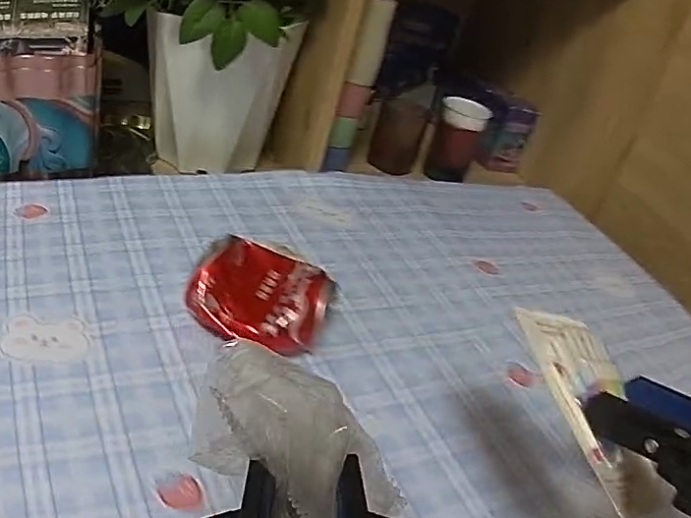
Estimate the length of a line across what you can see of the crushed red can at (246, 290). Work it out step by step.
Physical span: about 9.6 cm
Edges: (193, 272), (324, 318)
Apparent span = sqrt((324 - 193)^2 + (318 - 272)^2) = 139 px
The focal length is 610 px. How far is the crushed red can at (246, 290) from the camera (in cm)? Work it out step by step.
Depth = focal length * physical span / apparent span = 610 * 9.6 / 139 = 42.1 cm
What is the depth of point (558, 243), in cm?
70.2
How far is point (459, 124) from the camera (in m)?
0.759
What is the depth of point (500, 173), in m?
0.905
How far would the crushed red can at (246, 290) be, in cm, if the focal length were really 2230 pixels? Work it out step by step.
Depth = focal length * physical span / apparent span = 2230 * 9.6 / 139 = 154.0 cm
